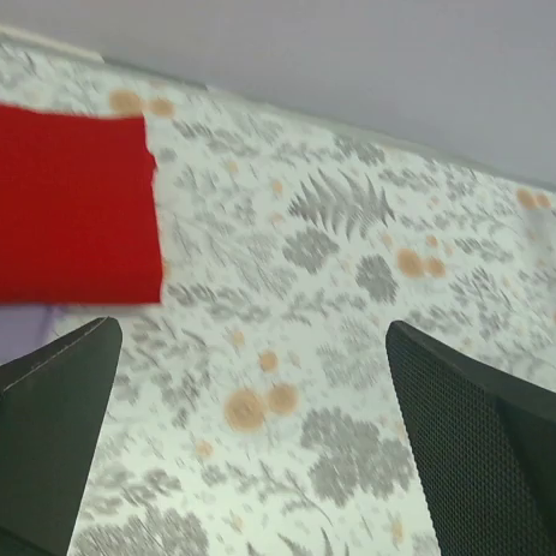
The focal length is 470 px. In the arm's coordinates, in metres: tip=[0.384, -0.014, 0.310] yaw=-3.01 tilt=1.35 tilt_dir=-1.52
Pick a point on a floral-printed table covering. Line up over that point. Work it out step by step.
Floral-printed table covering: pixel (253, 441)
Going straight down, the gripper lands at: (124, 435)
Gap right in the picture ≈ 0.116 m
Gap up in the picture ≈ 0.002 m
Picture right, in the arm's axes = (cos(yaw), sin(yaw)) = (cos(-3.01), sin(-3.01)) = (-0.991, -0.131)
Picture up, in the arm's axes = (-sin(yaw), cos(yaw)) = (0.131, -0.991)
Move = gap right × picture right + gap up × picture up = 0.116 × (-0.991, -0.131) + 0.002 × (0.131, -0.991) = (-0.115, -0.017) m
Target = tip + move = (0.384, -0.014) + (-0.115, -0.017) = (0.269, -0.031) m
Length of the move = √((-0.115)² + (-0.017)²) = 0.116 m
Lined up before moving (within 0.02 m)? 0.116 ≥ 0.02, so no
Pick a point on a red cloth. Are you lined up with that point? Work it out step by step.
Red cloth: pixel (11, 204)
Going straight down, the gripper lands at: (124, 435)
Gap right in the picture ≈ -0.122 m
Gap up in the picture ≈ 0.175 m
Picture right, in the arm's axes = (cos(yaw), sin(yaw)) = (cos(-3.01), sin(-3.01)) = (-0.991, -0.131)
Picture up, in the arm's axes = (-sin(yaw), cos(yaw)) = (0.131, -0.991)
Move = gap right × picture right + gap up × picture up = -0.122 × (-0.991, -0.131) + 0.175 × (0.131, -0.991) = (0.144, -0.157) m
Target = tip + move = (0.384, -0.014) + (0.144, -0.157) = (0.528, -0.171) m
Length of the move = √(0.144² + (-0.157)²) = 0.213 m
Lined up (within 0.02 m)? 0.213 ≥ 0.02, so no
